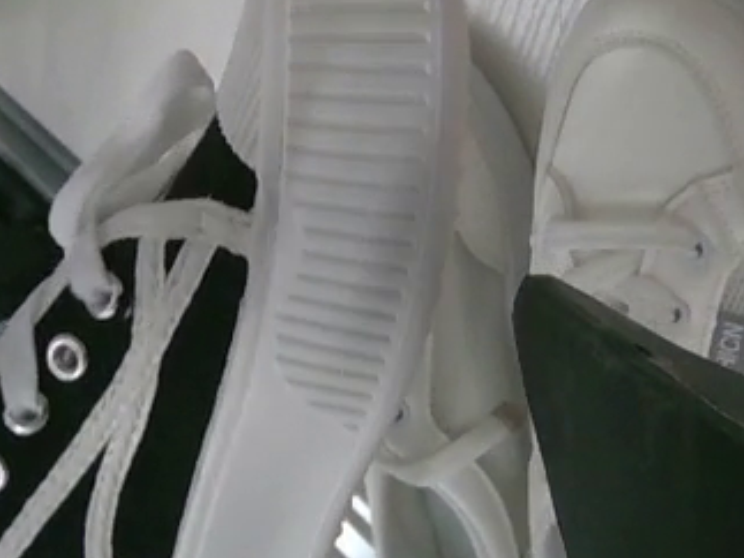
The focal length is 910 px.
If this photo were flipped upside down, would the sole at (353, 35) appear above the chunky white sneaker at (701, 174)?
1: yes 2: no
2: no
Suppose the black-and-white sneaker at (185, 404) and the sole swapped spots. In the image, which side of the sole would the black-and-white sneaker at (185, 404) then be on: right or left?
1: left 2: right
2: right
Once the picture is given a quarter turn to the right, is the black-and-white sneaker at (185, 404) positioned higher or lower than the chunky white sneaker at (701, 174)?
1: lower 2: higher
2: higher
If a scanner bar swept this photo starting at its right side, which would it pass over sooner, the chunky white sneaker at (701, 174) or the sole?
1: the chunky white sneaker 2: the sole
1: the chunky white sneaker
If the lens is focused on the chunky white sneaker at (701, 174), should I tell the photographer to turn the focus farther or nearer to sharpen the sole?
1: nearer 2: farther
1: nearer
